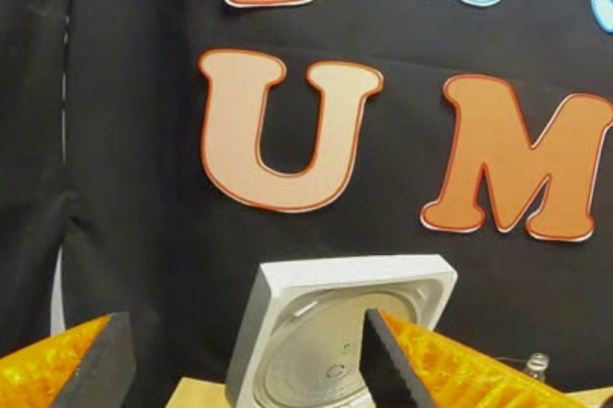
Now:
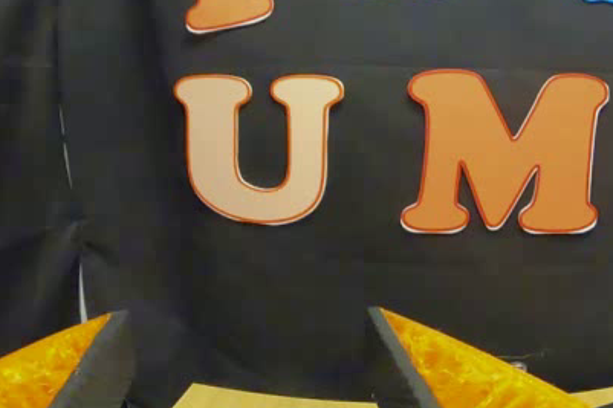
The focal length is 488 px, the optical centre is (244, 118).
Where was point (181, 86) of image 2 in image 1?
[208, 58]
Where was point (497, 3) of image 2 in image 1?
[529, 21]
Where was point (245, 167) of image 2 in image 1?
[266, 149]
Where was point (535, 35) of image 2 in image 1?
[559, 55]
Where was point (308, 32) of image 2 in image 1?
[349, 22]
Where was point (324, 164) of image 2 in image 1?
[353, 153]
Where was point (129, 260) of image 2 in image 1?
[114, 241]
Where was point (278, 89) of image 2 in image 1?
[315, 73]
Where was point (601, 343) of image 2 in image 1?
[583, 349]
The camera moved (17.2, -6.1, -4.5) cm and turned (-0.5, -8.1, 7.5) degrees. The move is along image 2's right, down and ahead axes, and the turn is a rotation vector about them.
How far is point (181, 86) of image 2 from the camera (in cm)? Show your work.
Same point in image 1: (208, 58)
Lens distortion: too large to triangulate
Depth by eye ≈ 99.6 cm
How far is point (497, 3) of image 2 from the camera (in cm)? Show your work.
Same point in image 1: (529, 21)
Lens distortion: too large to triangulate
Depth by eye ≈ 76.4 cm
